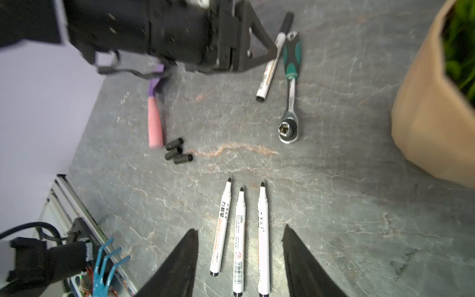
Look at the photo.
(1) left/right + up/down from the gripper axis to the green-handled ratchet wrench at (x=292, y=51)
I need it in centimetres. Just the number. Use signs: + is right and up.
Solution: +7.5, +9.3
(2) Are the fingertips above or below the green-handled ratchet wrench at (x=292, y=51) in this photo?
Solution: below
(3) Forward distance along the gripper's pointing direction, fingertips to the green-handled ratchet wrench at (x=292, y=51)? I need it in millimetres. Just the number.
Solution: 206
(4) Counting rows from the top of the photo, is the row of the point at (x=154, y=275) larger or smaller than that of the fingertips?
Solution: larger
